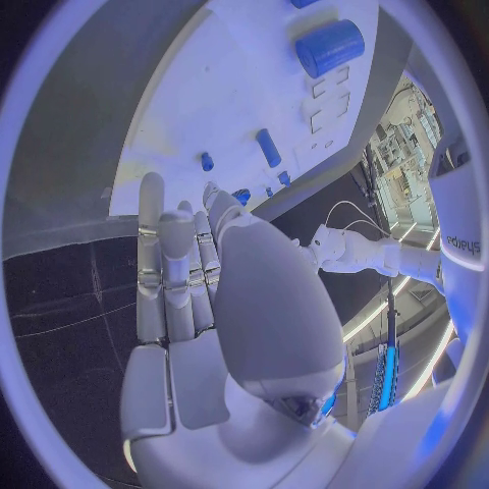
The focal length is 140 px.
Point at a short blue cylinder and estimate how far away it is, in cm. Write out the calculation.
Position in the image: (264, 138)
Edges: (259, 130), (277, 165)
Size in the image = sqrt((277 - 259)^2 + (165 - 130)^2) = 39 px
Physical size ≈ 4.2 cm
Distance = focal length * physical size / size in the image = 140 * 4.2 / 39 = 15.1 cm
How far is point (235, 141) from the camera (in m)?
0.16
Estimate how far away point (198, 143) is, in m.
0.14
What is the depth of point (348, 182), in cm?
63.7
